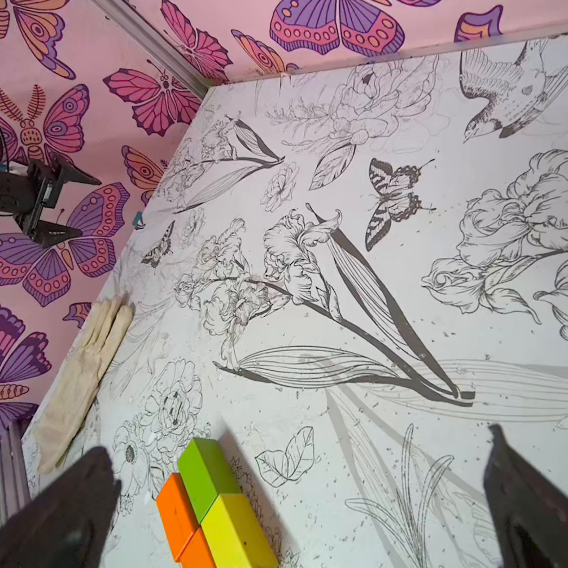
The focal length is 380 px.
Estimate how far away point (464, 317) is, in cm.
27.2
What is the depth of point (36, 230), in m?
0.608
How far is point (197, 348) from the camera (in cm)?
45.7
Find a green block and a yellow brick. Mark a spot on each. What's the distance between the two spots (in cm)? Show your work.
Green block: at (201, 464), depth ≈ 33.8 cm
Yellow brick: at (243, 556), depth ≈ 27.6 cm
Gap in the image plane ≈ 5.4 cm
Depth gap = 33.8 - 27.6 = 6.2 cm
Distance = √(gap in the image plane² + depth gap²) = √(5.4² + 6.2²) = 8.2 cm
